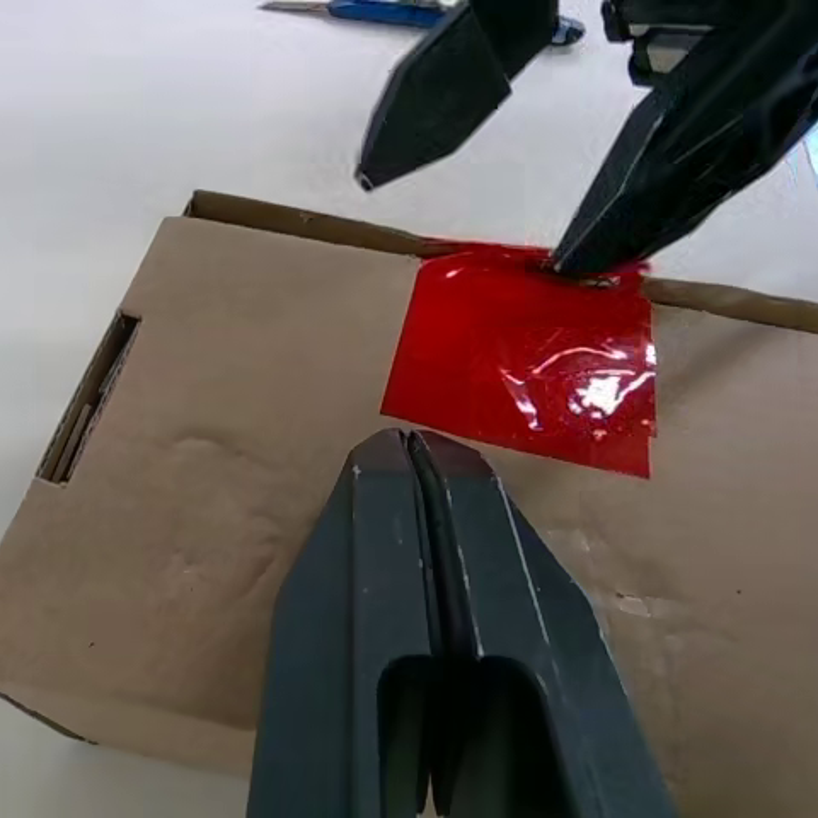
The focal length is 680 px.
The width across the red tape works out to 4 centimetres.
The range from the camera to the red tape is 11 centimetres.
